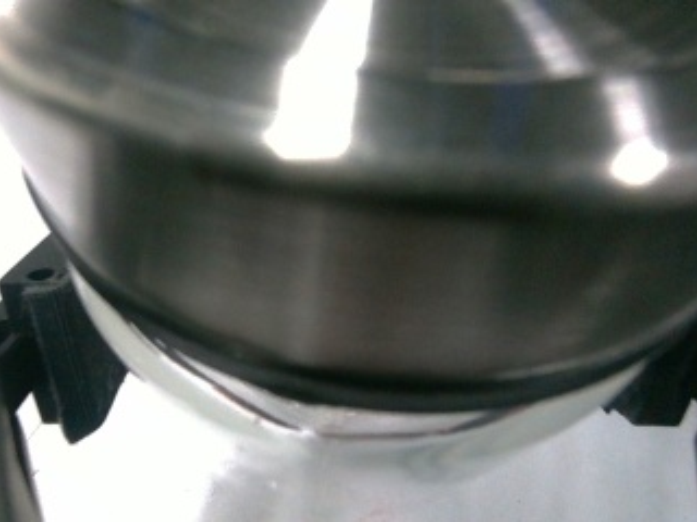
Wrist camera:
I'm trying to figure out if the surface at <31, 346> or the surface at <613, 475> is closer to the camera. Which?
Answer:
The surface at <31, 346>.
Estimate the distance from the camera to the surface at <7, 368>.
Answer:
7 cm.
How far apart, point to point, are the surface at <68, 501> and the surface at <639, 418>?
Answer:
15 cm.
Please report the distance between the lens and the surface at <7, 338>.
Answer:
7 cm.
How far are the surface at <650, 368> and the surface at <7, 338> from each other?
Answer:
10 cm.
